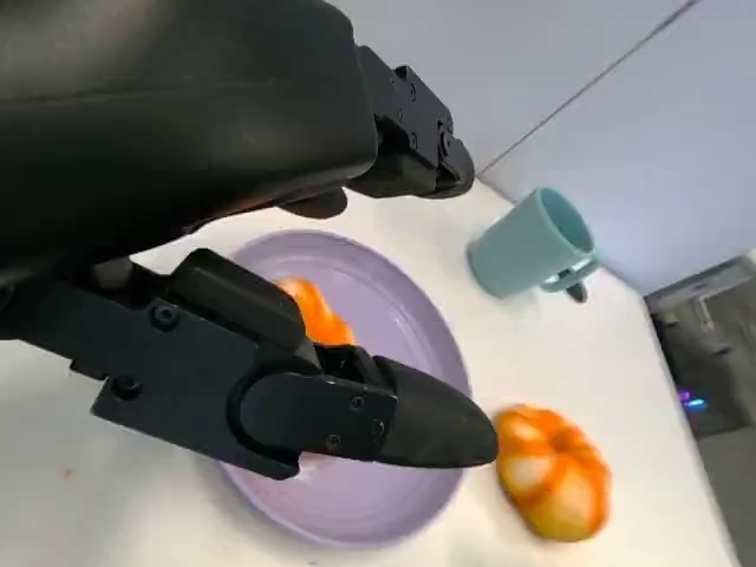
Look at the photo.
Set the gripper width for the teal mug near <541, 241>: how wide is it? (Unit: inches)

4.4 in.

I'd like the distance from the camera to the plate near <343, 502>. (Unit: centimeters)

26.2 cm.

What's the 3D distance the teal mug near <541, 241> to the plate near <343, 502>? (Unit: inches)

10.5 in.

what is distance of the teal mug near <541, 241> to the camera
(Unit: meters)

0.403 m.

